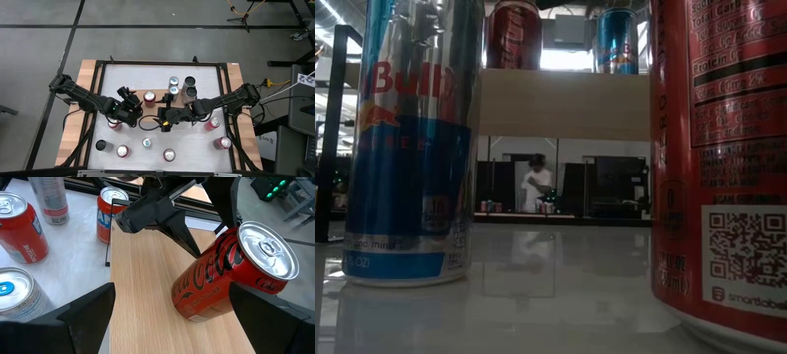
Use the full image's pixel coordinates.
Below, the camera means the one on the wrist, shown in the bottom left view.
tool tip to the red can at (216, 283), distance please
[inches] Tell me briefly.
2.2 inches.
